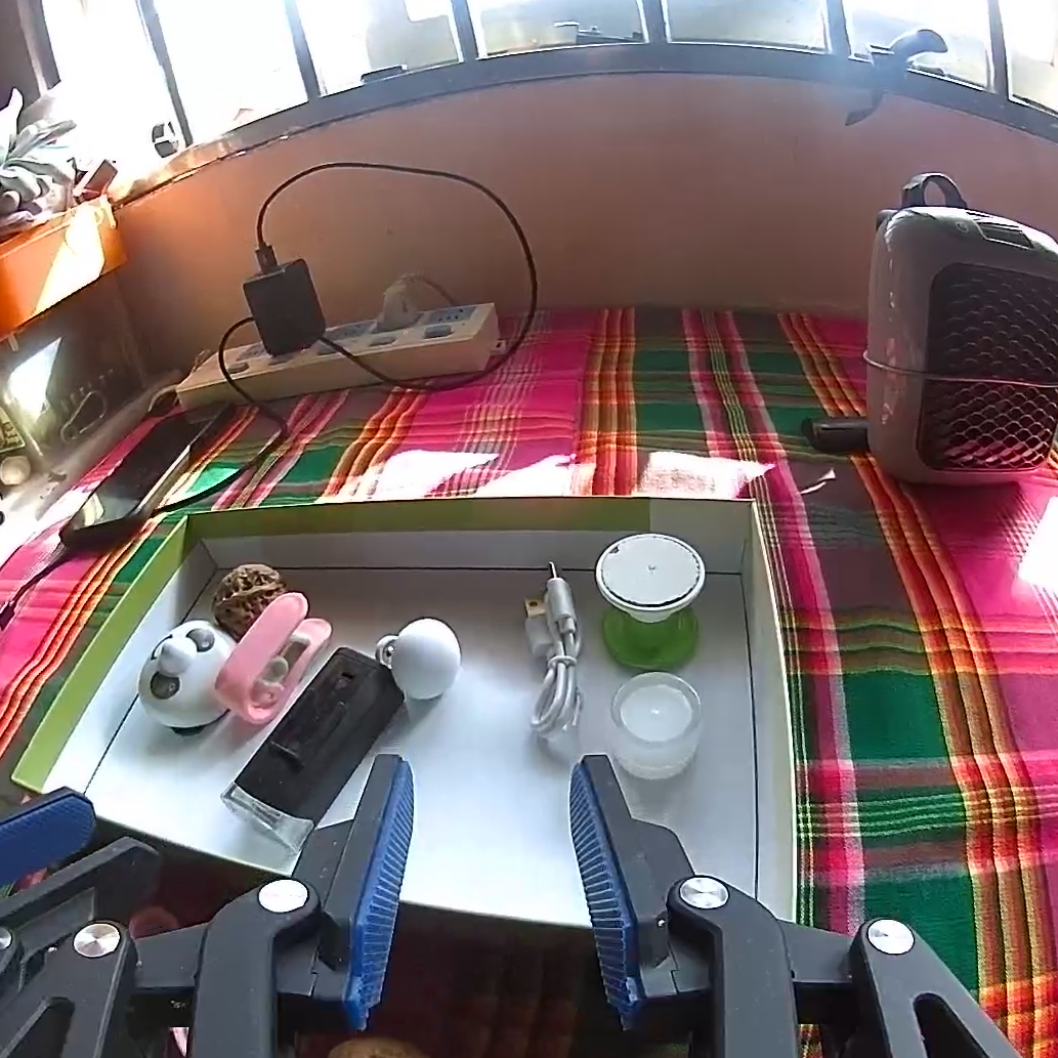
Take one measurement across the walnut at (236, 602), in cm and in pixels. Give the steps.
True span ≈ 3.2 cm
Edges: (216, 624), (271, 566)
Span in pixels = √((271 - 216)² + (624 - 566)²) = 80 px
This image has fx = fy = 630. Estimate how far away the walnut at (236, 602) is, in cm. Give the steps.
Depth = focal length × true span / span in pixels = 630 × 3.2 / 80 = 25.2 cm
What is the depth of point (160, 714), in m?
0.21
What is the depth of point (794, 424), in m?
0.30
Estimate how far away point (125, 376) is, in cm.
53.6
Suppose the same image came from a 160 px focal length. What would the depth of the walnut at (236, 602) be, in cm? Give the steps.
Depth = focal length × true span / span in pixels = 160 × 3.2 / 80 = 6.4 cm
